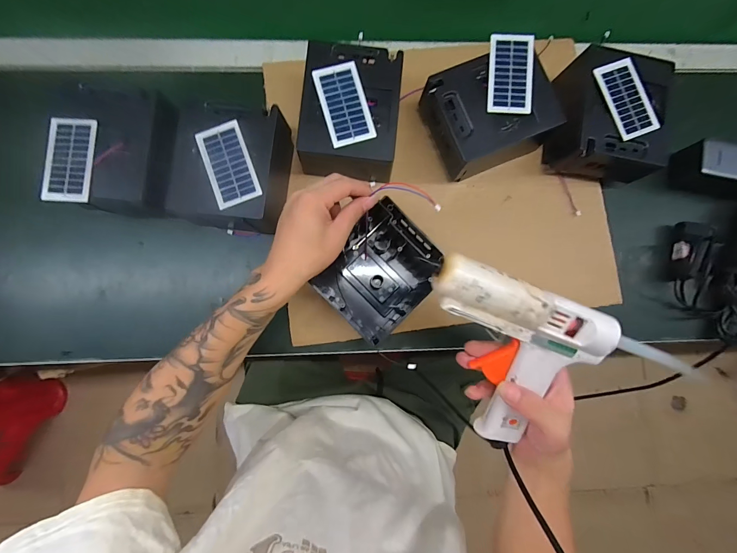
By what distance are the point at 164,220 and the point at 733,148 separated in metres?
0.751

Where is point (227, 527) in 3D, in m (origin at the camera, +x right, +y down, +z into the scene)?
(-0.124, 0.221, 0.290)

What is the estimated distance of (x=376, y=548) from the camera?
0.332 metres

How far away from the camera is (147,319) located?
433 millimetres

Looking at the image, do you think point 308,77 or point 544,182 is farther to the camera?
point 544,182

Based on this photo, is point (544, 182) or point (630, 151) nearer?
point (630, 151)

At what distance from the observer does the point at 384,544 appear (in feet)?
1.134

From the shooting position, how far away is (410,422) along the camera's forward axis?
1.884 ft

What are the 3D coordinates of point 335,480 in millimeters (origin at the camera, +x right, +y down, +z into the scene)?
(-40, 244, 395)

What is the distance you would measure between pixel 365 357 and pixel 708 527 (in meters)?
1.499

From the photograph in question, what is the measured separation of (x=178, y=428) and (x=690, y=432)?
1698mm

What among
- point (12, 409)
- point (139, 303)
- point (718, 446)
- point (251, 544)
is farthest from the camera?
point (718, 446)

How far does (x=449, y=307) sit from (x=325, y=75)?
1.002 ft

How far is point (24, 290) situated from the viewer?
1.437 feet

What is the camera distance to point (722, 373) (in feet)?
3.913

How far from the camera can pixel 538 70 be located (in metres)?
0.397

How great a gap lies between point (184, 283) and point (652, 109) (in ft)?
2.069

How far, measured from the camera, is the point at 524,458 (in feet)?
1.206

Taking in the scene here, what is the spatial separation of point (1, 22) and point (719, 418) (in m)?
2.527

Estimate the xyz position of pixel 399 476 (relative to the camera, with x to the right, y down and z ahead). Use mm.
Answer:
(45, 292, 482)

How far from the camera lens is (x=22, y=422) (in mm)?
1039

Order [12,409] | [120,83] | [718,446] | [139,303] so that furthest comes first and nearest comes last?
[718,446]
[12,409]
[139,303]
[120,83]

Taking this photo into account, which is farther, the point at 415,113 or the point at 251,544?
the point at 415,113
